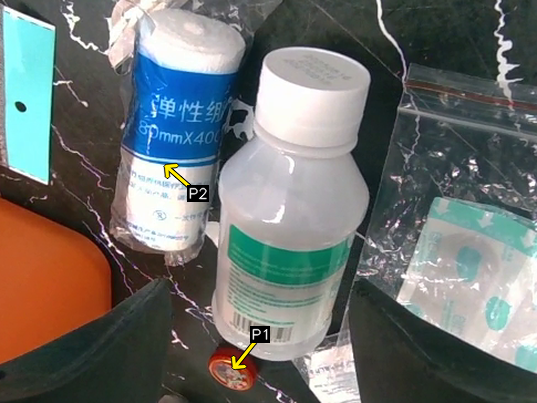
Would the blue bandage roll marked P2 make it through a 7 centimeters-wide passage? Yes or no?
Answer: Yes.
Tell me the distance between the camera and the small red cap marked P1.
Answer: 24.5 centimeters.
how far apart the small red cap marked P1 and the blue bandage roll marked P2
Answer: 13.1 centimeters.
